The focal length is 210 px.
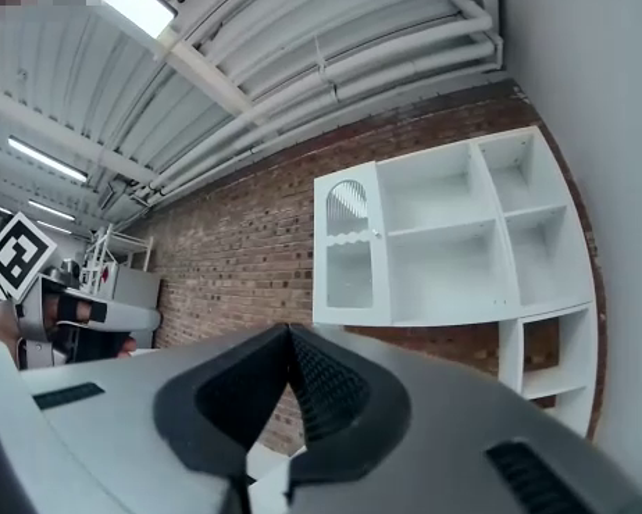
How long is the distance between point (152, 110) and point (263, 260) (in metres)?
1.827

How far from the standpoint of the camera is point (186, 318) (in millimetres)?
1688

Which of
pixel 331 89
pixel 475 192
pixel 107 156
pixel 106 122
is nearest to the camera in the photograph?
pixel 475 192

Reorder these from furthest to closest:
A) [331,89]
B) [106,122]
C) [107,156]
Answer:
[107,156]
[106,122]
[331,89]

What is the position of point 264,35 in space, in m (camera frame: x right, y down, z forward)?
(-0.323, -1.422, 0.872)

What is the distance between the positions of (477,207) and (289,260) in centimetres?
102.9

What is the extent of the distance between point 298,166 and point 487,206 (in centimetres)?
121.0

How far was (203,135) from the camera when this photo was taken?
171.6 cm

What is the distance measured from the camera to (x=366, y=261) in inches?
30.69

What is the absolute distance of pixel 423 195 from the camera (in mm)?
935

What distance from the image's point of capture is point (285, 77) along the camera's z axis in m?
1.180

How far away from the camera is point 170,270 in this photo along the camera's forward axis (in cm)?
200.5

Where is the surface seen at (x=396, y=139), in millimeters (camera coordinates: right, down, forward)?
(474, -685, 1117)

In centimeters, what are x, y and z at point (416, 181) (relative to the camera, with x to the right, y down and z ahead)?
(45.8, -34.3, 92.0)

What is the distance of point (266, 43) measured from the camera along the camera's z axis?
3.055 ft

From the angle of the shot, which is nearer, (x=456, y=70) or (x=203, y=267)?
(x=456, y=70)

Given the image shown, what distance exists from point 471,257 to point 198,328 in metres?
1.933

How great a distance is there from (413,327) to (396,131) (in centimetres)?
109.6

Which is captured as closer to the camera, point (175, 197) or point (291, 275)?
point (291, 275)

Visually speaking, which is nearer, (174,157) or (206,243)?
(206,243)

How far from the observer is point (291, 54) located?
1028 mm

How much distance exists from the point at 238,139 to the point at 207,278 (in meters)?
1.204

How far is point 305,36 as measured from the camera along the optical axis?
0.908 metres
